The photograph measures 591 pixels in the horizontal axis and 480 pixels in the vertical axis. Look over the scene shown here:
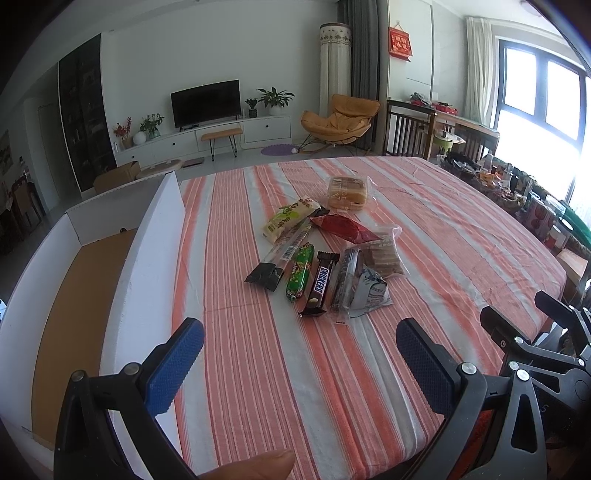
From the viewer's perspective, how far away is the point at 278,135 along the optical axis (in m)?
2.564

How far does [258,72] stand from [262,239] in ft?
9.285

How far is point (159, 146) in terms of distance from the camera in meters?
2.165

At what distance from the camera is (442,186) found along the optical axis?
0.552 metres

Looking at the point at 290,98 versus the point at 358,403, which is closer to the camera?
the point at 358,403

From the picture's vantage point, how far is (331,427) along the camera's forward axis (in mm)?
158

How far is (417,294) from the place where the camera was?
0.270m

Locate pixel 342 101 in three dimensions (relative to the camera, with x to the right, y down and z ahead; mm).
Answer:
(503, -1740, 2145)

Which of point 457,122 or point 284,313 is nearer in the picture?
point 284,313

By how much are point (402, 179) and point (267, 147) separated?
7.767ft

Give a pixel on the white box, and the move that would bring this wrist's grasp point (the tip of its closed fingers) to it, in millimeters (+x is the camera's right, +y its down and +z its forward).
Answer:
(148, 255), offset (-168, -33, 84)

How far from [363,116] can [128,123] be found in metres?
2.860

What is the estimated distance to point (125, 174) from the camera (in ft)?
6.417

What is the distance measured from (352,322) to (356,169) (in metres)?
0.501

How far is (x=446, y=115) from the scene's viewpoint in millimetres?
1457

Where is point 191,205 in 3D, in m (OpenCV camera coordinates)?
(-0.240, -0.110, 0.466)

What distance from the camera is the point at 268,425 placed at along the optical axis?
0.524ft

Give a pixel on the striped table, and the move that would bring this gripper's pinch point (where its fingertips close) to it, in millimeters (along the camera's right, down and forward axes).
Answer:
[462,236], offset (324, -69, 235)

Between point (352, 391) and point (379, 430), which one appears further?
point (352, 391)
